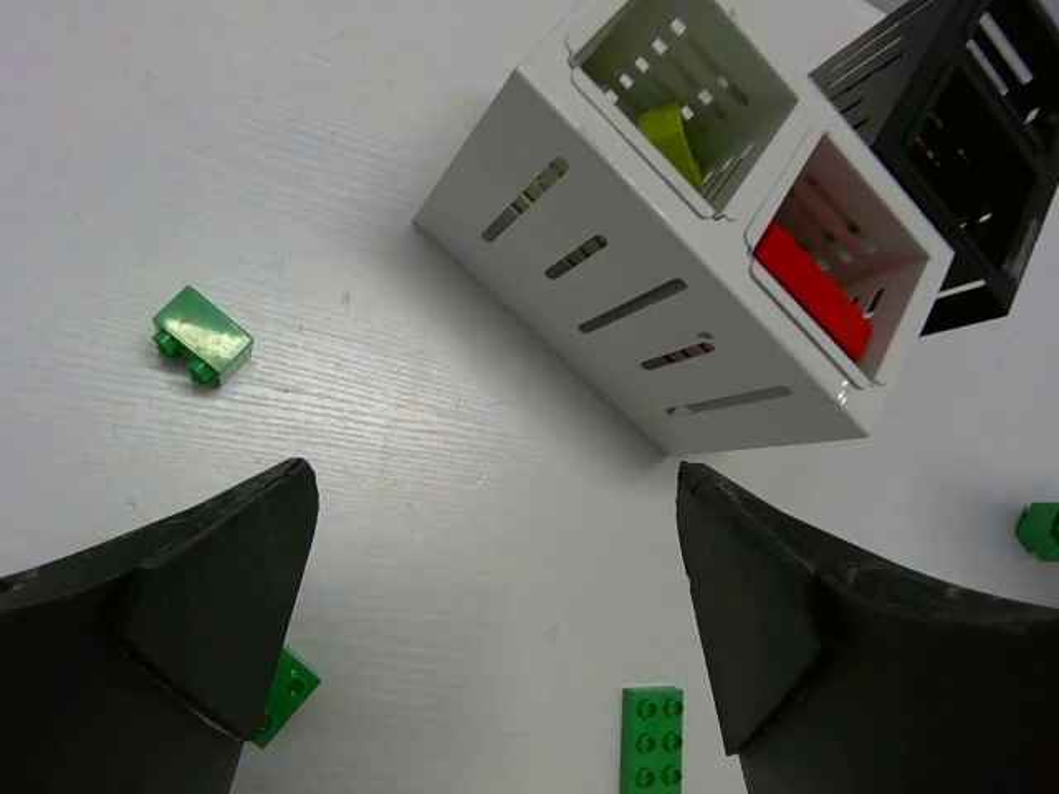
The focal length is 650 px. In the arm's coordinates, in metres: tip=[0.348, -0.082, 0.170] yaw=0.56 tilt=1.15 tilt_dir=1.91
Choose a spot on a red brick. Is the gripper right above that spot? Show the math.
Red brick: pixel (811, 290)
Spot straight below the gripper: (348, 509)
Offset right in the image: about 0.149 m
Offset up in the image: about 0.084 m
Image right, in the arm's axes = (cos(yaw), sin(yaw)) = (cos(0.56), sin(0.56)) = (0.847, 0.531)
Image up, in the arm's axes = (-sin(yaw), cos(yaw)) = (-0.531, 0.847)
Move = offset right * image right + offset up * image up = 0.149 * (0.847, 0.531) + 0.084 * (-0.531, 0.847) = (0.082, 0.150) m
New position = tip + move = (0.348, -0.082) + (0.082, 0.150) = (0.430, 0.068) m
Length of the move = sqrt(0.082^2 + 0.150^2) = 0.171 m
Lined up (within 0.02 m)? 0.171 >= 0.02, so no
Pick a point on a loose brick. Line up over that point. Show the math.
Loose brick: pixel (202, 336)
Spot straight below the gripper: (348, 509)
Offset right in the image: about -0.066 m
Offset up in the image: about 0.061 m
Image right, in the arm's axes = (cos(yaw), sin(yaw)) = (cos(0.56), sin(0.56)) = (0.847, 0.531)
Image up, in the arm's axes = (-sin(yaw), cos(yaw)) = (-0.531, 0.847)
Move = offset right * image right + offset up * image up = -0.066 * (0.847, 0.531) + 0.061 * (-0.531, 0.847) = (-0.088, 0.017) m
New position = tip + move = (0.348, -0.082) + (-0.088, 0.017) = (0.260, -0.065) m
Length of the move = sqrt((-0.088)^2 + 0.017^2) = 0.090 m
Lined up already (within 0.02 m)? 0.090 >= 0.02, so no
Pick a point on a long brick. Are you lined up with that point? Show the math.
Long brick: pixel (651, 741)
Spot straight below the gripper: (348, 509)
Offset right in the image: about 0.154 m
Offset up in the image: about -0.112 m
Image right, in the arm's axes = (cos(yaw), sin(yaw)) = (cos(0.56), sin(0.56)) = (0.847, 0.531)
Image up, in the arm's axes = (-sin(yaw), cos(yaw)) = (-0.531, 0.847)
Move = offset right * image right + offset up * image up = 0.154 * (0.847, 0.531) + (-0.112) * (-0.531, 0.847) = (0.190, -0.013) m
New position = tip + move = (0.348, -0.082) + (0.190, -0.013) = (0.538, -0.095) m
Length of the move = sqrt(0.190^2 + (-0.013)^2) = 0.190 m
Lined up (within 0.02 m)? 0.190 >= 0.02, so no
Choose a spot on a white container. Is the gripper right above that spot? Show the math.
White container: pixel (613, 315)
Spot straight below the gripper: (348, 509)
Offset right in the image: about 0.096 m
Offset up in the image: about 0.084 m
Image right, in the arm's axes = (cos(yaw), sin(yaw)) = (cos(0.56), sin(0.56)) = (0.847, 0.531)
Image up, in the arm's axes = (-sin(yaw), cos(yaw)) = (-0.531, 0.847)
Move = offset right * image right + offset up * image up = 0.096 * (0.847, 0.531) + 0.084 * (-0.531, 0.847) = (0.037, 0.122) m
New position = tip + move = (0.348, -0.082) + (0.037, 0.122) = (0.385, 0.040) m
Length of the move = sqrt(0.037^2 + 0.122^2) = 0.127 m
Lined up (within 0.02 m)? 0.127 >= 0.02, so no
